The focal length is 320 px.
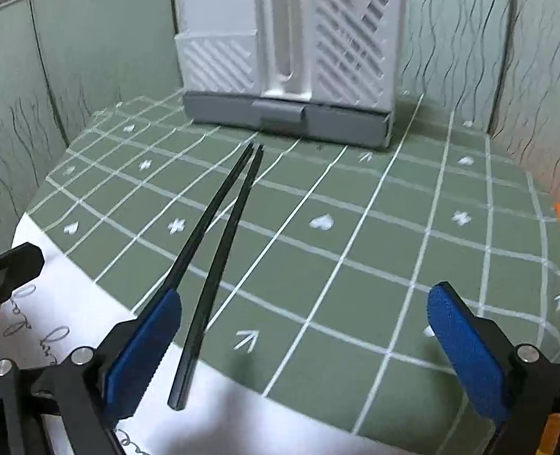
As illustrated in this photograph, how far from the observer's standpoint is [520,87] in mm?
455

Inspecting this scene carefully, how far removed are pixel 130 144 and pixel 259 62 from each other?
17.7cm

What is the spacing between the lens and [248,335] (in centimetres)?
17.2

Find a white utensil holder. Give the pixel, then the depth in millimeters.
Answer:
[290, 52], 273 millimeters

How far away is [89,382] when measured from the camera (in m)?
0.065

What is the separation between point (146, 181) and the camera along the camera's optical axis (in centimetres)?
28.3

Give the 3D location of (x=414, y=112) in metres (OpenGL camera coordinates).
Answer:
(0.170, 0.144, -0.365)

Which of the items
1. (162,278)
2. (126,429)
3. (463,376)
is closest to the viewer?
(463,376)

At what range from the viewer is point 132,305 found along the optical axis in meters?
0.188

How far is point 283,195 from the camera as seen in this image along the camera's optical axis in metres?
0.255

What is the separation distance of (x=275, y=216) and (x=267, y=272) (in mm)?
52

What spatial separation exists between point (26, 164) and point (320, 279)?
2.559ft

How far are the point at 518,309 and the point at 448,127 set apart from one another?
0.837 feet

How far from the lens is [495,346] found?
0.232 ft

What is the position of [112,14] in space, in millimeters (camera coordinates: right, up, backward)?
(-459, 546, -629)

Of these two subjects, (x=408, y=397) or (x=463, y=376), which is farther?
(x=408, y=397)

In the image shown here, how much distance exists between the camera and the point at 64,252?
0.225m

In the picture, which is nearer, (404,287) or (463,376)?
(463,376)
